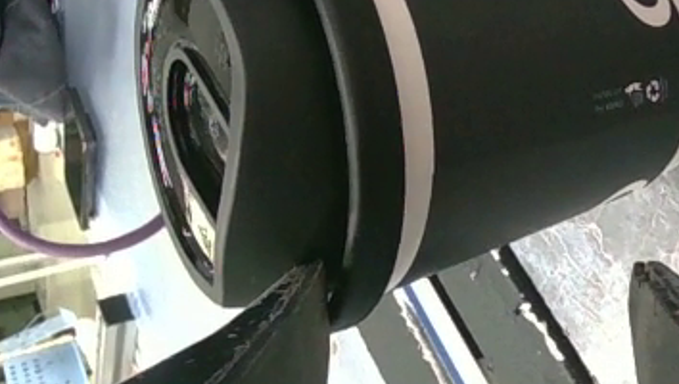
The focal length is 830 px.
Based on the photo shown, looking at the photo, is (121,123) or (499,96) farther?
(121,123)

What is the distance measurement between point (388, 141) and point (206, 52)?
4.0cm

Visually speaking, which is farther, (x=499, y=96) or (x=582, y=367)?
(x=582, y=367)

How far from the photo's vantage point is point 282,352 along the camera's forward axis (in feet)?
0.357

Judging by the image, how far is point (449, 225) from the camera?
0.484 feet

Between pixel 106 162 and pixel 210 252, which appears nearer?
pixel 210 252

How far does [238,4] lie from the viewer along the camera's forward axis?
0.136 metres

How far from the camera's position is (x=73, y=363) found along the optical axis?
3713mm

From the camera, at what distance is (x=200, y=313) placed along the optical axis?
62.1 cm

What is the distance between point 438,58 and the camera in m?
0.142

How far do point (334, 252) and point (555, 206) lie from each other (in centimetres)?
5.0

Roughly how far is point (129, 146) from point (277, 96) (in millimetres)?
598

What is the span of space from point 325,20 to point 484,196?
4.3cm

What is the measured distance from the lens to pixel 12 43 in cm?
83.1

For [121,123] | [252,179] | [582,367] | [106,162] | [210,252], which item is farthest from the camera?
[106,162]

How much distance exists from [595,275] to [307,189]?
0.140m

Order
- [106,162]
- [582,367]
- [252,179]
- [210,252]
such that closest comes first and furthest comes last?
[252,179], [210,252], [582,367], [106,162]

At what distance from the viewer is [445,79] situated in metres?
0.142

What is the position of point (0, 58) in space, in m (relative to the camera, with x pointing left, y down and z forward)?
(0.304, -0.123, 0.830)

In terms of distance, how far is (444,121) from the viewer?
14.0 cm

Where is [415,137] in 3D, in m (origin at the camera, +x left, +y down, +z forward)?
(-0.013, -0.009, 0.137)

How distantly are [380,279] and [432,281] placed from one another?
197mm

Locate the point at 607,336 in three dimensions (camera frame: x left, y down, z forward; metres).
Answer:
(-0.083, 0.045, 0.246)
